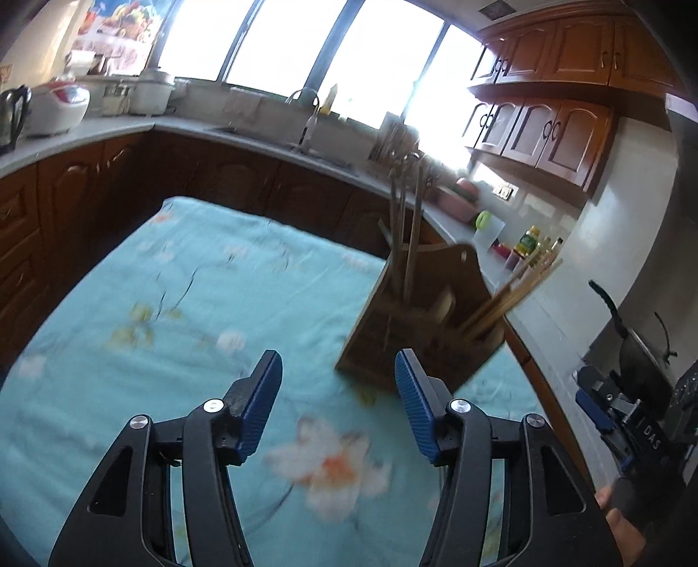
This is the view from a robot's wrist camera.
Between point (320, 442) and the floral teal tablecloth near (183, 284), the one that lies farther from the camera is the floral teal tablecloth near (183, 284).
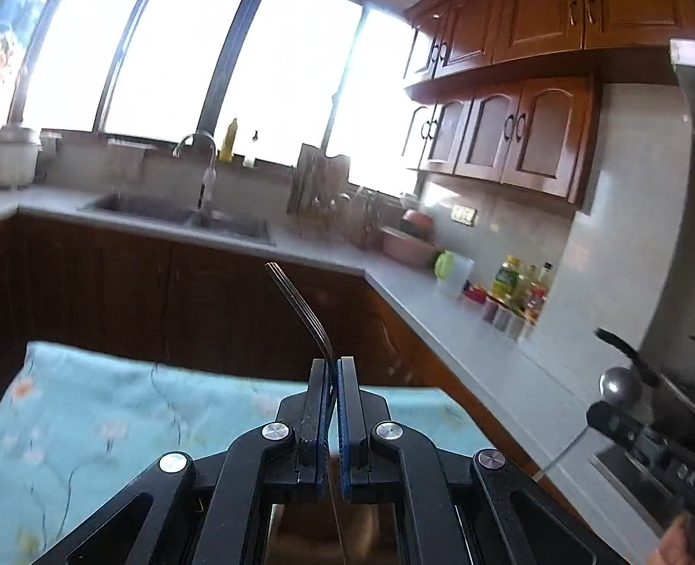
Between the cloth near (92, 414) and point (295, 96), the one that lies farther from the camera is point (295, 96).
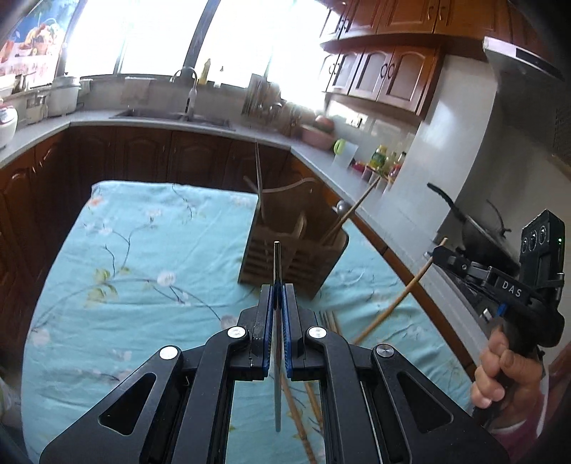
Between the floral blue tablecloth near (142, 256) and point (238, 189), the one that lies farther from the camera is point (238, 189).
